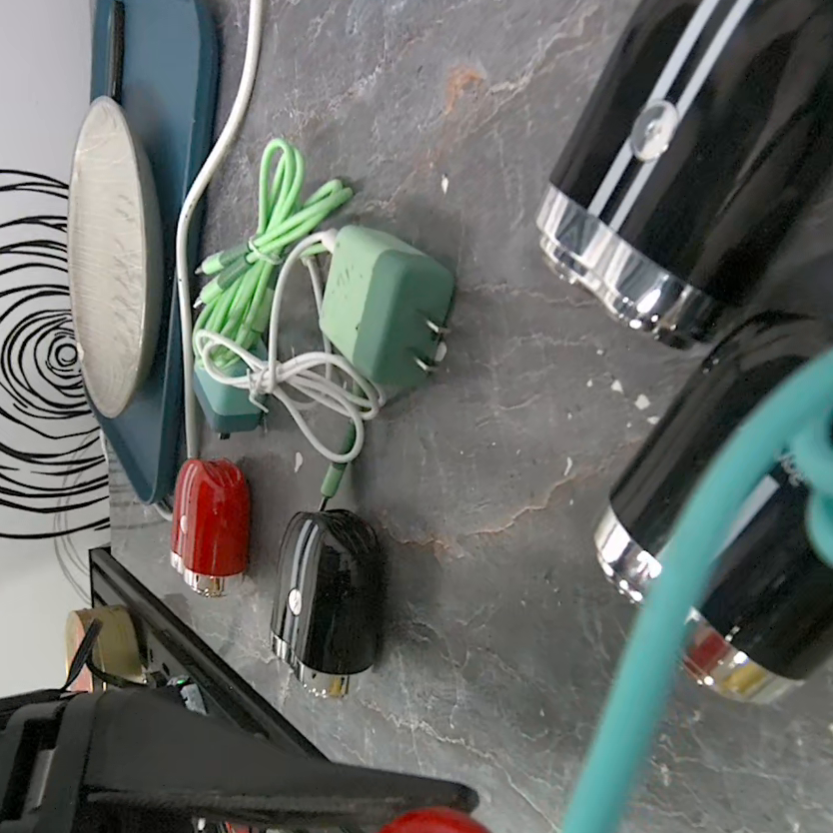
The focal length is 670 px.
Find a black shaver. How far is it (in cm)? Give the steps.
Position in the image: (715, 123)
Opposite edges: (603, 74), (815, 188)
Apparent size = √((815 - 603)² + (188 - 74)²) = 241 px
Real size ≈ 5.1 cm
Depth = focal length × real size / apparent size = 670 × 5.1 / 241 = 14.2 cm
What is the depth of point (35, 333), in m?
0.631
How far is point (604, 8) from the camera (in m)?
0.182
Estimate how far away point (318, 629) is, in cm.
27.4
